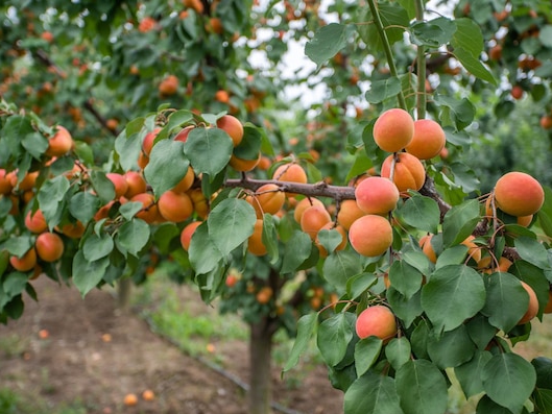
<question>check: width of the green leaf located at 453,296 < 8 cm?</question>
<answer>yes</answer>
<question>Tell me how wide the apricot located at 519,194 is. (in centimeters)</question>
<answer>about 4.3 cm</answer>
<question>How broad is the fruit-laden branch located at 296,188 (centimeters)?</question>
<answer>about 1.1 cm</answer>
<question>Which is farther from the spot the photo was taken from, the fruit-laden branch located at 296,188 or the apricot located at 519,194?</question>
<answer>the fruit-laden branch</answer>
